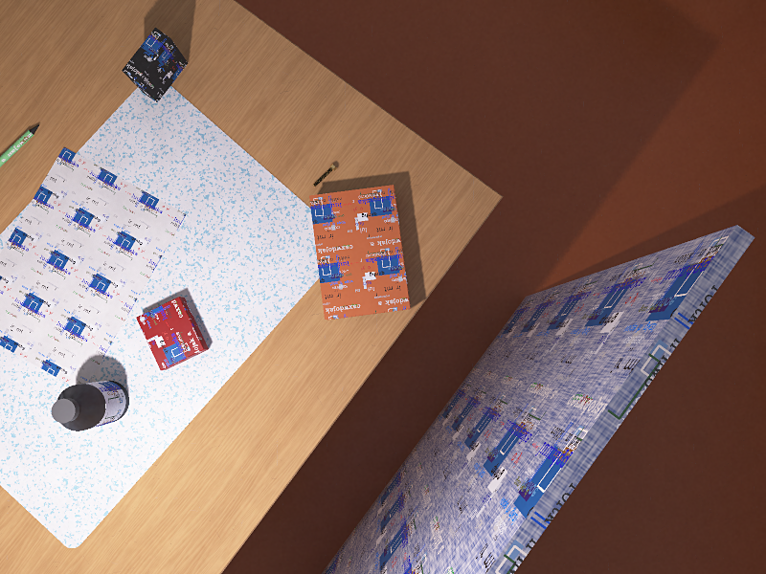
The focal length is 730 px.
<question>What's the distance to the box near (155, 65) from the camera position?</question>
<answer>Roughly 1.008 meters</answer>
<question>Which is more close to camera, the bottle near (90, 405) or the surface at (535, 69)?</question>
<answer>The bottle near (90, 405)</answer>
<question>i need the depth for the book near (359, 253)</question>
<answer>Roughly 1.031 meters</answer>
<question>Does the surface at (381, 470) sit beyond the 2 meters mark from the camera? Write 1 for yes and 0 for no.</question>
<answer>0</answer>
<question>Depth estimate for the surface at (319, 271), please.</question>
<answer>Roughly 1.029 meters</answer>
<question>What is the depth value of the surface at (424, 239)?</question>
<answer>Roughly 1.065 meters</answer>
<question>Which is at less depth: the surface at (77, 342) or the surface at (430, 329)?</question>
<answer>The surface at (77, 342)</answer>
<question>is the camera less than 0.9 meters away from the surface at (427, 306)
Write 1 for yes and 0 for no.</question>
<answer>0</answer>
